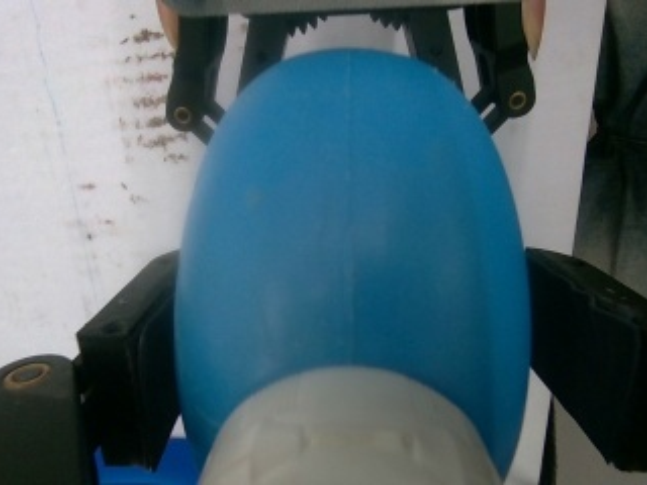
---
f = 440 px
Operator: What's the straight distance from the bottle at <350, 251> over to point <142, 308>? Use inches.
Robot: 1.5 in
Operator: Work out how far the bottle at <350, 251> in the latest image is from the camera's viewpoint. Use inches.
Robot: 2.6 in
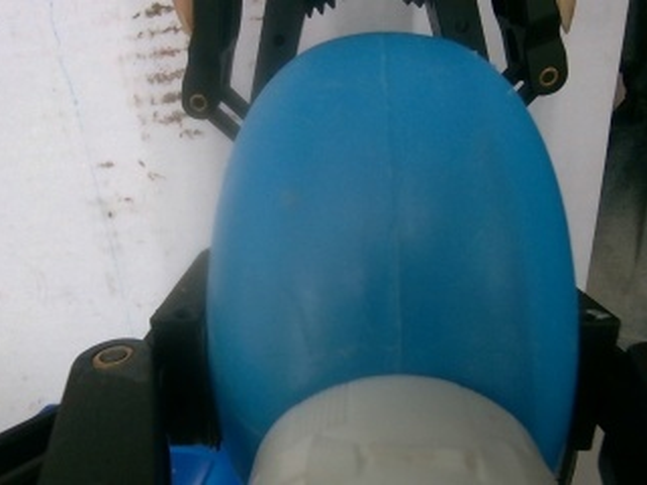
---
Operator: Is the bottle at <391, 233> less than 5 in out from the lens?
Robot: yes
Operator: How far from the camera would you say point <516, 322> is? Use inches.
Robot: 2.7 in
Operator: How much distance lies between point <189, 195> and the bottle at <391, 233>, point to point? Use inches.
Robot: 8.7 in
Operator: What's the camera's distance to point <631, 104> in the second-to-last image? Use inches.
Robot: 14.4 in
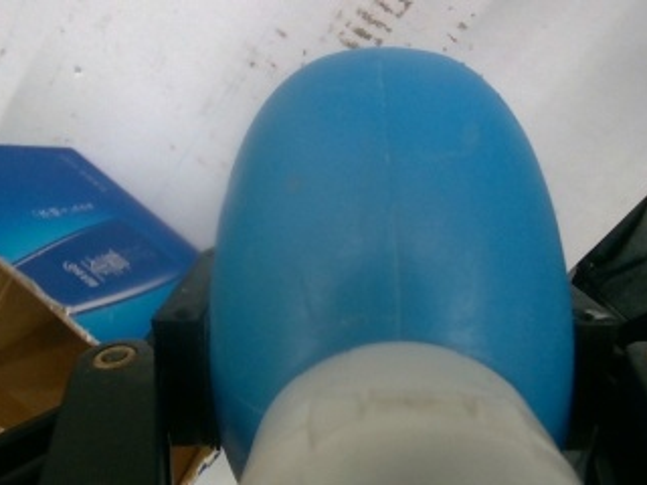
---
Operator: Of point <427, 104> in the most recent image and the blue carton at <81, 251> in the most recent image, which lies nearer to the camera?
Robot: point <427, 104> in the most recent image
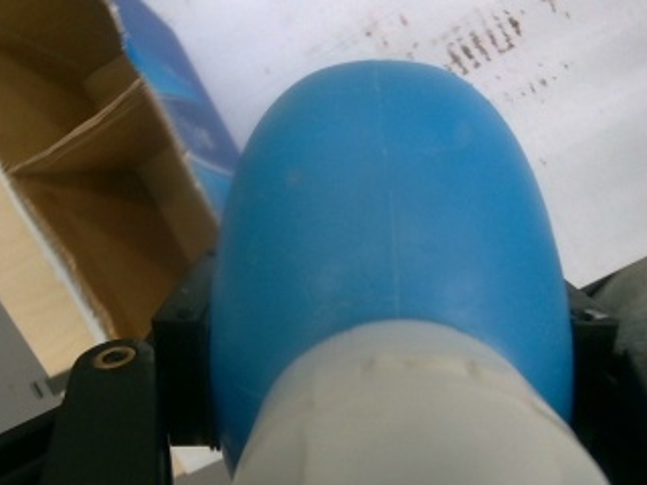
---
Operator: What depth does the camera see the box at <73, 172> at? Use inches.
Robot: 11.9 in
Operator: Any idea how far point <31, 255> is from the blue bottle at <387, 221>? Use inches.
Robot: 19.2 in
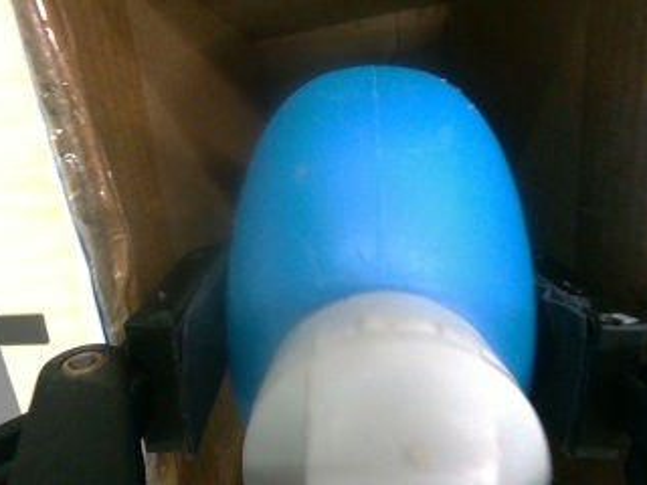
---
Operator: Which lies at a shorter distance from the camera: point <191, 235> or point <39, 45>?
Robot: point <39, 45>
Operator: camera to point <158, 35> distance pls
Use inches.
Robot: 4.0 in
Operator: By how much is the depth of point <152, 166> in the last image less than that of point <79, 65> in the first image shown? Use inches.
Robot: 5.9 in
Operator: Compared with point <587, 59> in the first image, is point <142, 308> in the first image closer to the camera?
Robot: yes
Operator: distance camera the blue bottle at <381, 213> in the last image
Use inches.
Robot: 3.0 in
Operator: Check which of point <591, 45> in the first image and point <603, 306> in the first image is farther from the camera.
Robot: point <591, 45> in the first image
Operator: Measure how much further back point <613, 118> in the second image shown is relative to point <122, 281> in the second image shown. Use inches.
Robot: 4.0 in
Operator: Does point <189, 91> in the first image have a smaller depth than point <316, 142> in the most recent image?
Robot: no
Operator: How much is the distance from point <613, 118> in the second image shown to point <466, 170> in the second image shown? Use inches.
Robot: 16.3 in
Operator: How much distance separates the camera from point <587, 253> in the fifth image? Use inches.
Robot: 3.0 in
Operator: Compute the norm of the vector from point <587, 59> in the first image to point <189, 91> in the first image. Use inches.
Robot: 8.3 in
